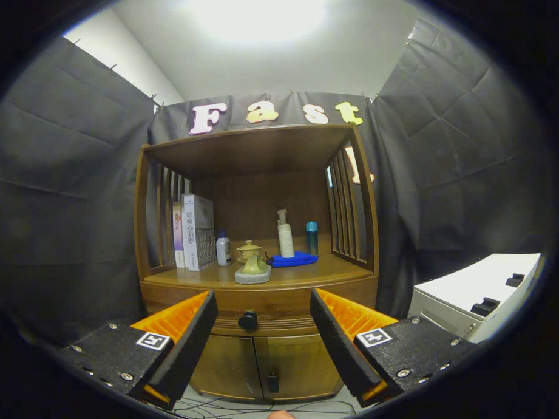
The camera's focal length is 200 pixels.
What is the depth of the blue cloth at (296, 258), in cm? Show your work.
True size ≈ 12.0 cm
Opposite edges: (272, 261), (316, 256)
Size in the image = √((316 − 272)² + (261 − 256)²) = 44 px
Distance from the camera = focal length × true size / size in the image = 200 × 12.0 / 44 = 54.5 cm
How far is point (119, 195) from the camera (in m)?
0.854
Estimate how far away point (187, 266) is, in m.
0.521
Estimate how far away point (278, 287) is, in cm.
34.0
